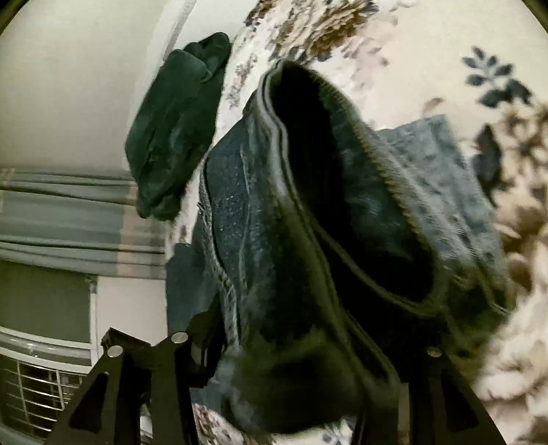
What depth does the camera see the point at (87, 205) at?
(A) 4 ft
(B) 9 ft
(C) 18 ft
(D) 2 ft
A
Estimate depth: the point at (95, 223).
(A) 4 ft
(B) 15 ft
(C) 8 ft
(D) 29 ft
A
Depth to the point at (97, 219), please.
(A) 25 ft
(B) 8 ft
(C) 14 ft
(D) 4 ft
D
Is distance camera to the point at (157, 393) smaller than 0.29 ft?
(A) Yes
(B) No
A
